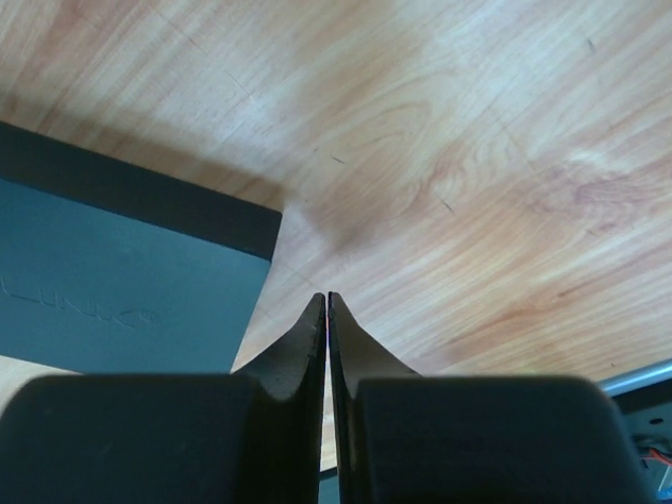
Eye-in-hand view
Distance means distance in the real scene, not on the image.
Question: What's the length of the vector from pixel (616, 93) to pixel (95, 283)?
Answer: around 17.0 centimeters

Question: From this vantage point, how far off is pixel (616, 93)?
Answer: around 11.4 centimeters

Question: Report the depth value at pixel (424, 363).
Answer: around 20.1 centimeters

Question: Quick one: how much further out is pixel (95, 283) than pixel (333, 68)?
Answer: around 2.4 centimeters

Question: Pixel (187, 34) — depth?
Answer: around 10.8 centimeters

Question: Report the depth value at pixel (23, 254).
Answer: around 12.9 centimeters

Question: Estimate the distance that separates pixel (356, 156) and pixel (333, 68).
Answer: around 2.8 centimeters

Question: Distance from pixel (424, 363) to pixel (23, 254)?
Answer: around 16.9 centimeters

